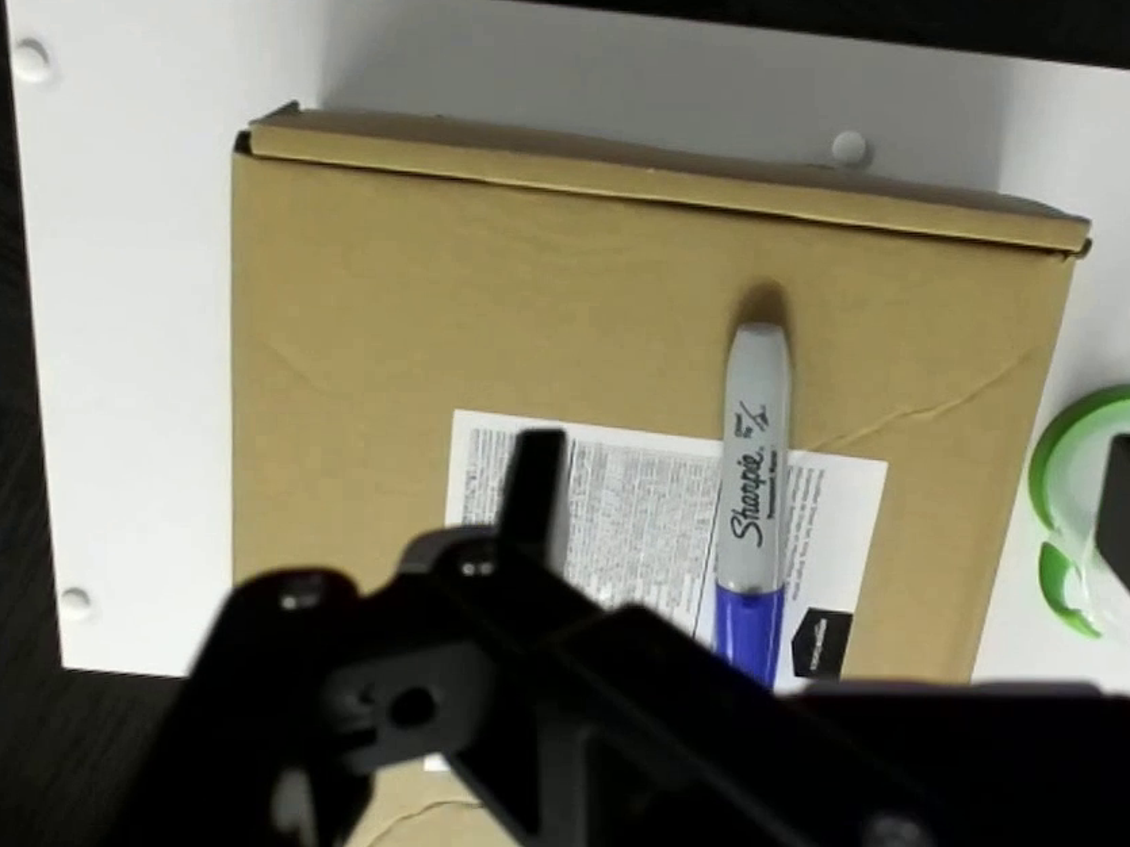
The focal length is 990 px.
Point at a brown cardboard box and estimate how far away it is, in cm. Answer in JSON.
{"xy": [491, 269], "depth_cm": 29.4}
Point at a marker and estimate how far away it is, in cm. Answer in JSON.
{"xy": [757, 378], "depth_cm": 29.3}
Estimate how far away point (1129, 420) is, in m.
0.390
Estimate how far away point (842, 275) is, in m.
0.296
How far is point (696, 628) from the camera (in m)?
0.333
